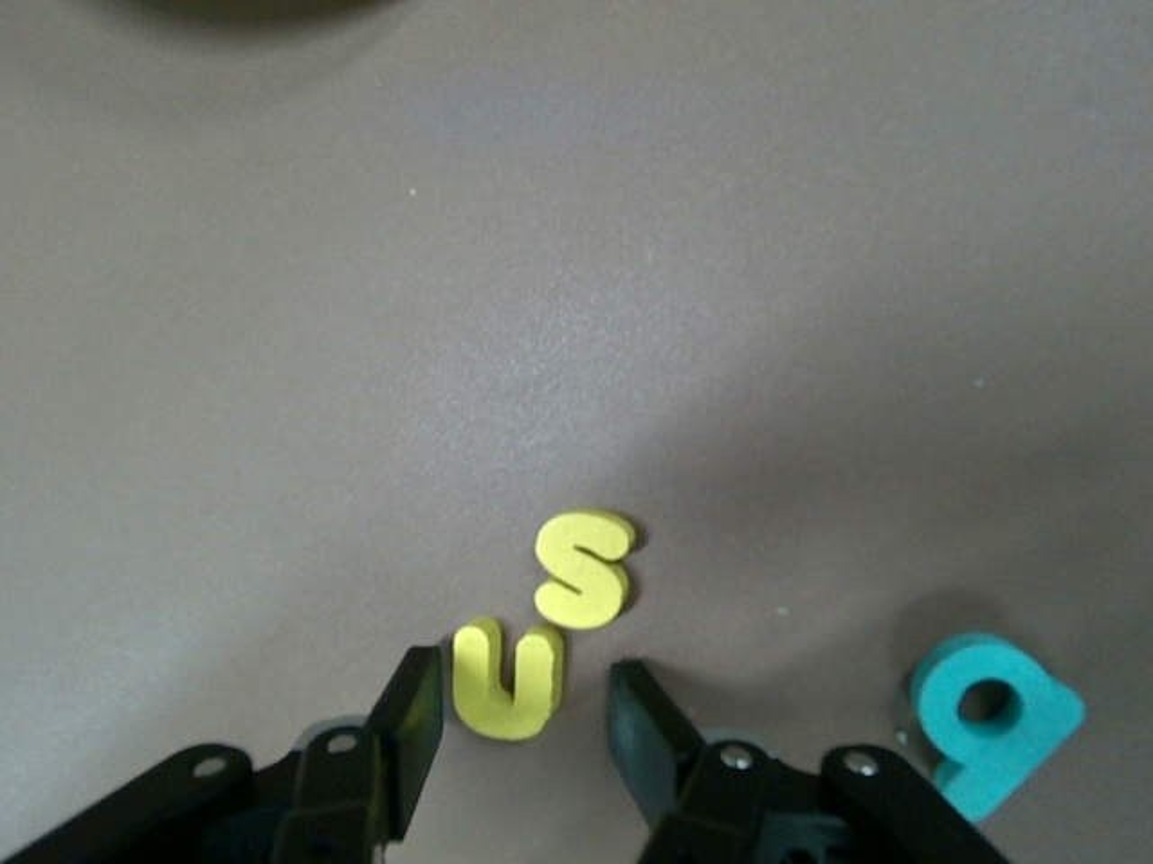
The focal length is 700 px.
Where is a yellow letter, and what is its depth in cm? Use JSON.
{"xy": [494, 711], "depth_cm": 15.4}
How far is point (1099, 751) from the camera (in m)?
0.13
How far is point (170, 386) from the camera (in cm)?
18.0
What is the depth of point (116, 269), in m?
0.18
